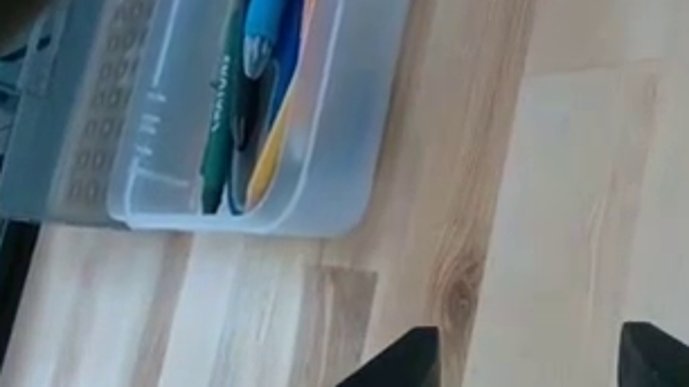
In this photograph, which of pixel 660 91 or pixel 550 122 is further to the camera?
pixel 550 122

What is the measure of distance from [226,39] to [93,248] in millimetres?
182

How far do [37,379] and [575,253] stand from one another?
37.2 centimetres

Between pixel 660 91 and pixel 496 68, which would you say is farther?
pixel 496 68

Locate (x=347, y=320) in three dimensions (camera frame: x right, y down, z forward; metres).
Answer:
(0.002, 0.041, 0.233)

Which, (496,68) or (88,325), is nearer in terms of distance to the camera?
(496,68)

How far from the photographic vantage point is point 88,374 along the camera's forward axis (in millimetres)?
389

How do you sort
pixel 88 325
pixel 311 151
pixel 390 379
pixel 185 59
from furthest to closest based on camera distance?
pixel 88 325
pixel 185 59
pixel 311 151
pixel 390 379

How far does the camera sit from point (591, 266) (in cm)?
16.5

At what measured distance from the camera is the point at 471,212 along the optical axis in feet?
0.660

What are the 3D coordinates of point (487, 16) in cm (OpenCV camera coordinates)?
(4.3, -5.3, 21.8)

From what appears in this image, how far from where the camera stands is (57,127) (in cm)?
44.1

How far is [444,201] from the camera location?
0.694 feet

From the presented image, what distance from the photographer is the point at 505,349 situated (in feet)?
0.588

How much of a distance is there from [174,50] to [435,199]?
16.2cm

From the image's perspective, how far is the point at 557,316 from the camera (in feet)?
0.554

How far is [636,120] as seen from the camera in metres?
0.166

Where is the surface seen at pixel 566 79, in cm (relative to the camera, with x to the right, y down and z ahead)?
(5.8, -3.0, 18.7)

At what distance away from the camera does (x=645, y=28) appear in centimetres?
17.1

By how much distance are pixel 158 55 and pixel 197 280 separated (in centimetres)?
9.6

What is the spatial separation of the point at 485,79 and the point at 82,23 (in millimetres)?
305

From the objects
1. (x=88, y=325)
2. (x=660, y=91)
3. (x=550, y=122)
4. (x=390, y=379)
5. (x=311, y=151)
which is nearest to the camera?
(x=390, y=379)

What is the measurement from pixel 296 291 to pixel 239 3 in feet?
0.421
